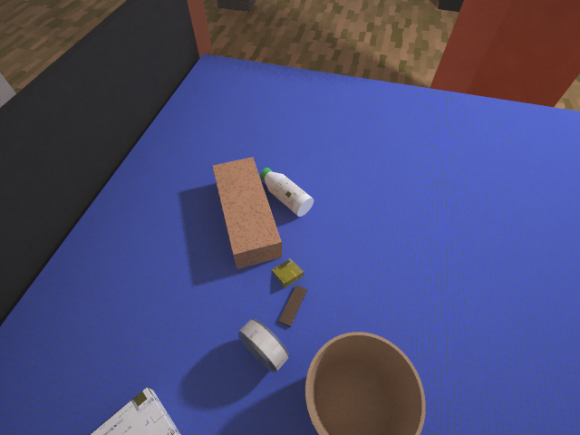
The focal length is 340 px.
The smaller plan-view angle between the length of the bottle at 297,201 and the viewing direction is 44°.
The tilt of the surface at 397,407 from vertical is 13°.
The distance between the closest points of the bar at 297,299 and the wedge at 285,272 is 0.9 centimetres.
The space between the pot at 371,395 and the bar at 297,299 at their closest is 8.7 centimetres.
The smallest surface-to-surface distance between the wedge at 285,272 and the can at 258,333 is 9.0 centimetres.
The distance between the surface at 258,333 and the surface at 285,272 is 15.9 centimetres.
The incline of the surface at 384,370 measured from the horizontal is 77°.
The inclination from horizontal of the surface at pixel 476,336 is 0°.
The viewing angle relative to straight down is 35°.
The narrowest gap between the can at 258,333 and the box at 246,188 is 12.0 centimetres.
